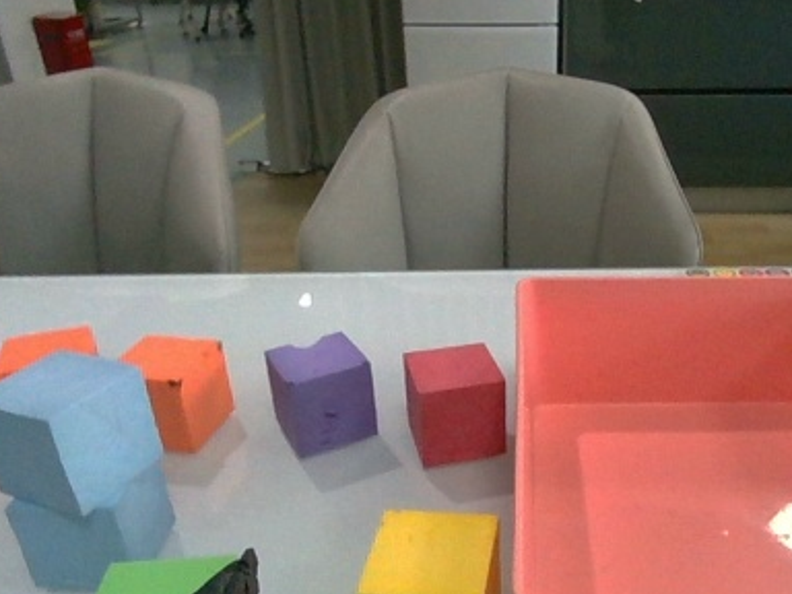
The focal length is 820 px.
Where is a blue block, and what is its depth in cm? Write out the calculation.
Pixel: (69, 430)
Endpoints: (43, 360), (98, 506)
Apparent size = √((98 - 43)² + (506 - 360)²) = 156 px
Actual size ≈ 8.6 cm
Depth = focal length × actual size / apparent size = 820 × 8.6 / 156 = 45.2 cm
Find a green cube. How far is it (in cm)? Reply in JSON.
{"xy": [141, 592], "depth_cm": 37.7}
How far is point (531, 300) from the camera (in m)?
0.585
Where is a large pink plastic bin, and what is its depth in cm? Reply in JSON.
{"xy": [751, 469], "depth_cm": 56.0}
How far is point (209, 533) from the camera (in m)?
0.516
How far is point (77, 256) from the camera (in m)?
1.114
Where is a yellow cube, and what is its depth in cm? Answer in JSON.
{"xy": [430, 584], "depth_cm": 37.9}
